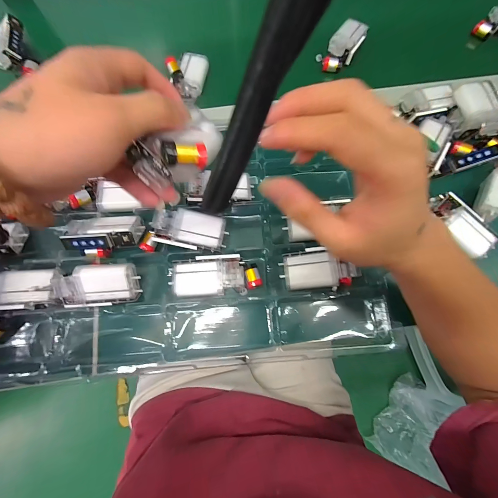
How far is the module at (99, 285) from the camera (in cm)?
27.3
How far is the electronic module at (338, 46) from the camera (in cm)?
38.6
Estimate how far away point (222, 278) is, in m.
0.274
